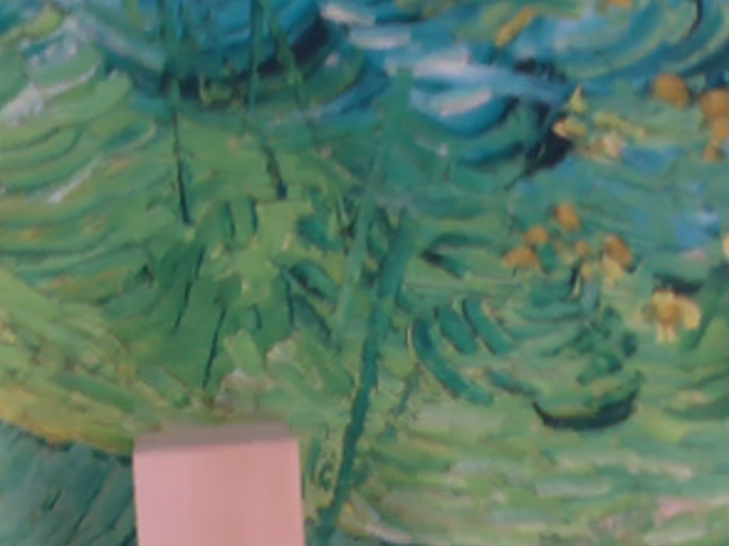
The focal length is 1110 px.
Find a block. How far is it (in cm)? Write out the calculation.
Pixel: (221, 510)
Opposite edges: (136, 518), (301, 507)
Size in pixels = sqrt((301 - 136)^2 + (518 - 507)^2) = 165 px
True size ≈ 5.9 cm
Distance from the camera = focal length * true size / size in pixels = 1110 * 5.9 / 165 = 39.7 cm
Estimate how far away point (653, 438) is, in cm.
46.4
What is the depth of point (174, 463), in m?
0.39
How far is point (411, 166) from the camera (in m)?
0.45
